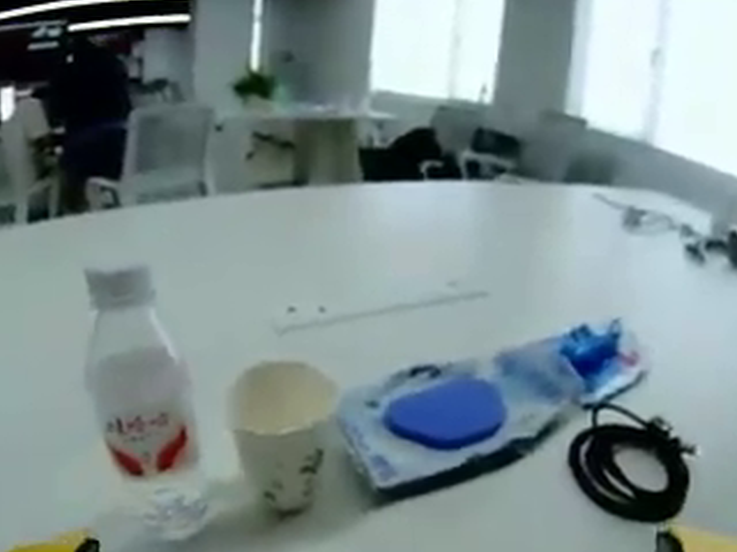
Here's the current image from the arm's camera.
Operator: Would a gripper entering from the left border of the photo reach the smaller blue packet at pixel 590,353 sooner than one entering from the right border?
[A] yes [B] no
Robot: [B] no
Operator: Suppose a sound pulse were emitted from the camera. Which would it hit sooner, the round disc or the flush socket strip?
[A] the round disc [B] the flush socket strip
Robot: [A] the round disc
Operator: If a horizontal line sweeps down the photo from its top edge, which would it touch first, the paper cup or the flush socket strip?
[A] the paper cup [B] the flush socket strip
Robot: [B] the flush socket strip
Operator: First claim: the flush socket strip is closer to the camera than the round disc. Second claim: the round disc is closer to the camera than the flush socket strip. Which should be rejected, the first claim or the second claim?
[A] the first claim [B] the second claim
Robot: [A] the first claim
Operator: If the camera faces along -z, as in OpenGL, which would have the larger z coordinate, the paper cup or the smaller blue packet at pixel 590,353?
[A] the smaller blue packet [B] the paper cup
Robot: [B] the paper cup
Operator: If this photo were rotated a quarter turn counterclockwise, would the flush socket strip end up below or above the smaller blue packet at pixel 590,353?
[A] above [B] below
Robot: [B] below
